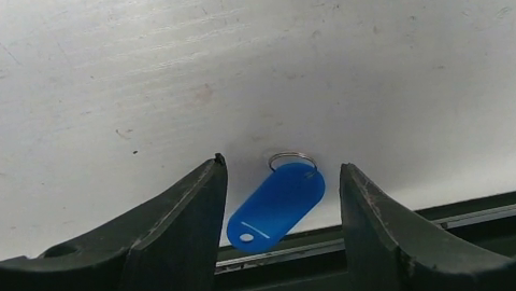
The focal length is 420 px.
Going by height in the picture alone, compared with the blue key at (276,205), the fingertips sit higher.
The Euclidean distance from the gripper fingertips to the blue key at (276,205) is 0.024 meters.
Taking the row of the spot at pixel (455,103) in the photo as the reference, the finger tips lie below it.
